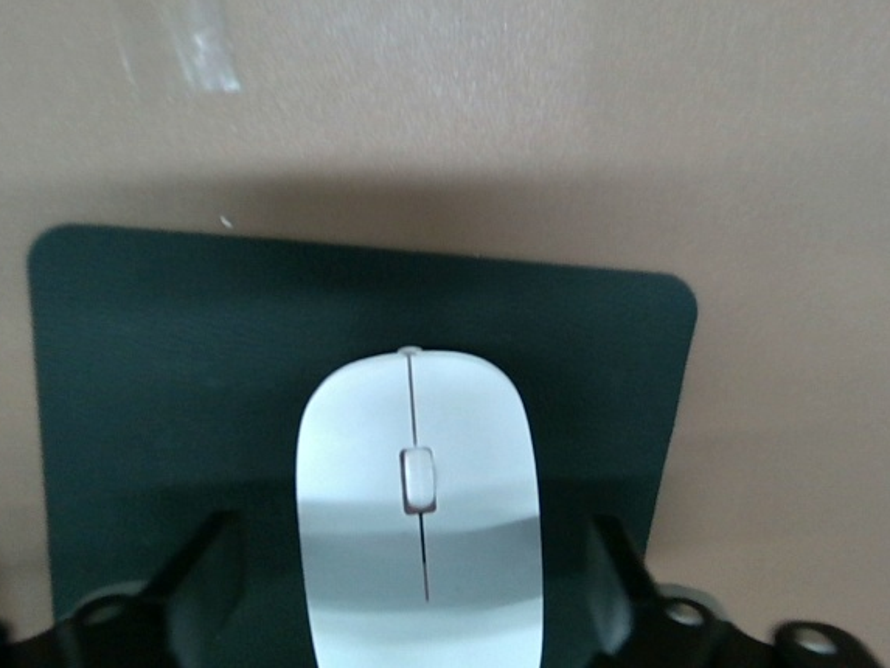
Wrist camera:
Q: How far is the mouse at column 418, row 521 from the end of the gripper fingers, in cm?
A: 2.4
